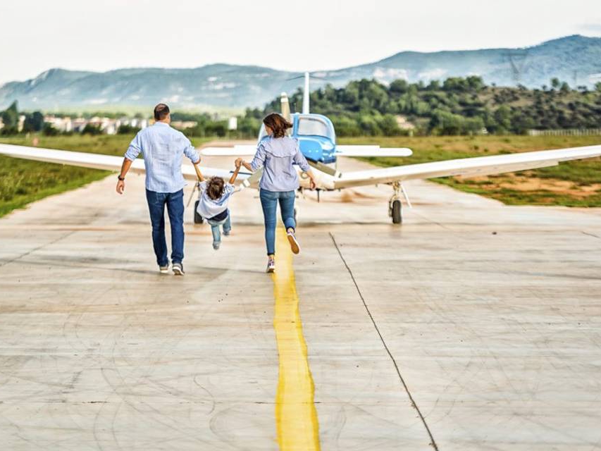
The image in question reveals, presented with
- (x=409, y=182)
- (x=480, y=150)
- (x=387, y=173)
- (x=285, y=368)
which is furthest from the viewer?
(x=480, y=150)

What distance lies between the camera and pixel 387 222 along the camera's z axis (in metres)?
19.5

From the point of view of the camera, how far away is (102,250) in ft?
47.6

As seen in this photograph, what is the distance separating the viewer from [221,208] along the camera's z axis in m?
12.6

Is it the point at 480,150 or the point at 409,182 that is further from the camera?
the point at 480,150

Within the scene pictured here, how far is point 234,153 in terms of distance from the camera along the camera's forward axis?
64.8 feet

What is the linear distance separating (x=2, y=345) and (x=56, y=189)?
22535mm

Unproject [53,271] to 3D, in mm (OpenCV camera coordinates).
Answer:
(-2786, 521, 12317)

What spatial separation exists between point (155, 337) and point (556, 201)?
18.9m

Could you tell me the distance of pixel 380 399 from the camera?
6.42 m

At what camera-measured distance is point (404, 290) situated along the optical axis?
35.7 ft

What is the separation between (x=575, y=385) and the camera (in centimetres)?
678

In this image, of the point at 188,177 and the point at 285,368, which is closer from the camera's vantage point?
the point at 285,368

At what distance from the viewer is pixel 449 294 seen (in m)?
10.6

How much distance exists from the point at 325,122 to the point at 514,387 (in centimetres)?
1290

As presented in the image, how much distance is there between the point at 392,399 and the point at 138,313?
371 centimetres

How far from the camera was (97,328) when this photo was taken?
28.9 feet

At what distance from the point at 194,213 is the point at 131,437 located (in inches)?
549

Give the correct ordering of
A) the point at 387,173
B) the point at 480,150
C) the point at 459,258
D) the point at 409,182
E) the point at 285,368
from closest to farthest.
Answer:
the point at 285,368, the point at 459,258, the point at 387,173, the point at 409,182, the point at 480,150

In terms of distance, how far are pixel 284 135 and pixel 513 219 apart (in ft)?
26.9

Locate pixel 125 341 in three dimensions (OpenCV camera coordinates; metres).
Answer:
(-1.32, 0.88, 8.24)

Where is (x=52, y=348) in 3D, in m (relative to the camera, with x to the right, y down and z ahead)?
(-1.81, 0.90, 7.97)

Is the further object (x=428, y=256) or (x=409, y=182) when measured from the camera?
(x=409, y=182)
